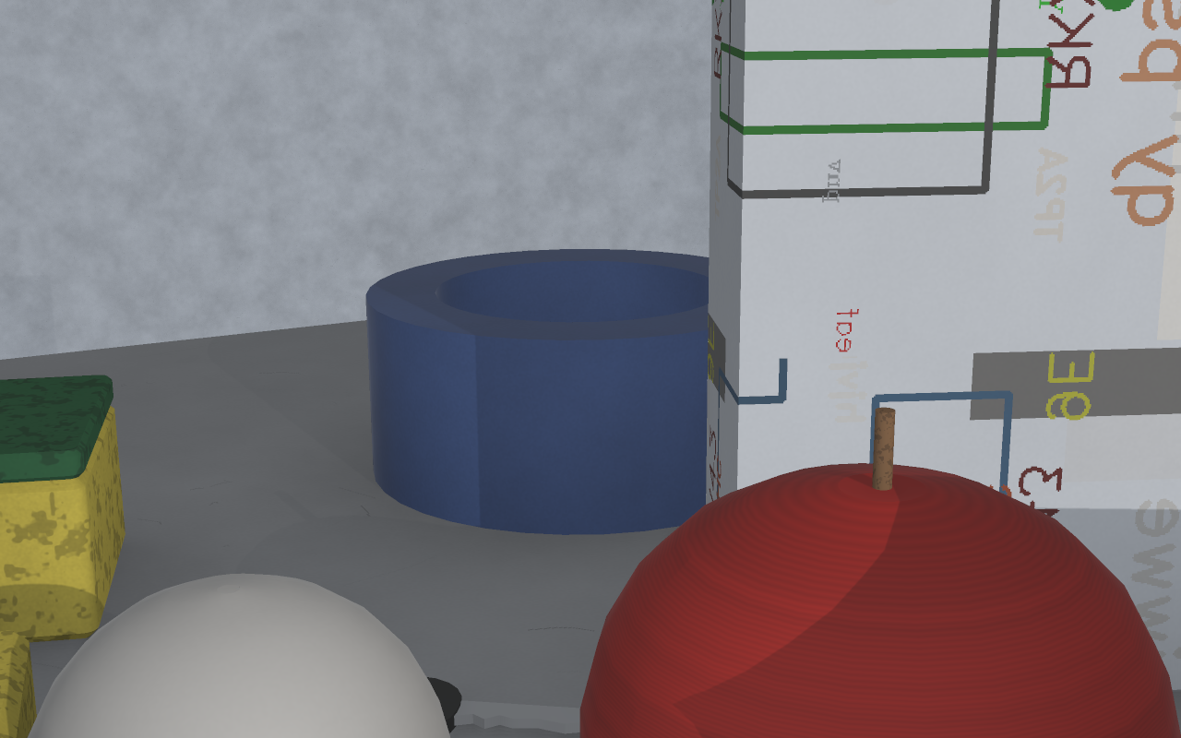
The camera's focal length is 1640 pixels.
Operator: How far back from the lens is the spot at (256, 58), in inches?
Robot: 109.0
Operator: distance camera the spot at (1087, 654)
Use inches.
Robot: 7.5
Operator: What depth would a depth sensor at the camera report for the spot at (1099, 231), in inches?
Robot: 11.2
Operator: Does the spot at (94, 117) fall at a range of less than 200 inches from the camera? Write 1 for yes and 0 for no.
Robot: 1
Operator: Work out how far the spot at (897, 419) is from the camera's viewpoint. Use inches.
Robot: 11.4
